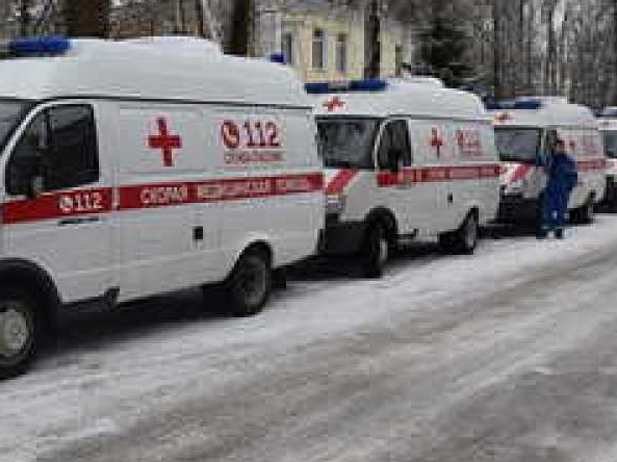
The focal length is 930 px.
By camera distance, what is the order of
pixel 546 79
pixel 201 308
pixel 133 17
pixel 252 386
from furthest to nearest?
pixel 546 79 → pixel 133 17 → pixel 201 308 → pixel 252 386

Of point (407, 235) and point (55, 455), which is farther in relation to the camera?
point (407, 235)

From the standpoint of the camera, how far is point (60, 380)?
22.6ft

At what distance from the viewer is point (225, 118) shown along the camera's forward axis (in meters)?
9.00

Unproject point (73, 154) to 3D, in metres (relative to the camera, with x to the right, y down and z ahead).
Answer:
(-1.87, -0.61, 7.31)

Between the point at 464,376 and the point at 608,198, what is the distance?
58.4 ft

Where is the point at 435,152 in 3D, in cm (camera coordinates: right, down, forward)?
(181, -112, 1334)

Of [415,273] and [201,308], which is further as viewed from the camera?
[415,273]

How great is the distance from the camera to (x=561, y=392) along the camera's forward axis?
690 centimetres

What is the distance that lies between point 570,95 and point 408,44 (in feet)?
51.0

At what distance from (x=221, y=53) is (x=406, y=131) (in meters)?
3.98

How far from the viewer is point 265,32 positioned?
38912mm

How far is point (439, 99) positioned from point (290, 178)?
14.8ft

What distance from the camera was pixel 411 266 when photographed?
13322 mm

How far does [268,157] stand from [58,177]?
9.63ft

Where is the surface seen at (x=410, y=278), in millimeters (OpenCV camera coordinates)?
(1321, 613, 12192)

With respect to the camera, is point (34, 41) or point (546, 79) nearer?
point (34, 41)

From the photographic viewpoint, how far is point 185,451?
5.46m

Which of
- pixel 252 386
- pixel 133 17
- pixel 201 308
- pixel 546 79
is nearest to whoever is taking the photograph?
pixel 252 386

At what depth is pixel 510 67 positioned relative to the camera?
44.2 meters

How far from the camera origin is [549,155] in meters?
18.3

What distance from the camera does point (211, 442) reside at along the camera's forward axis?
5.62 m

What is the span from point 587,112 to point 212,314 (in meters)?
14.2
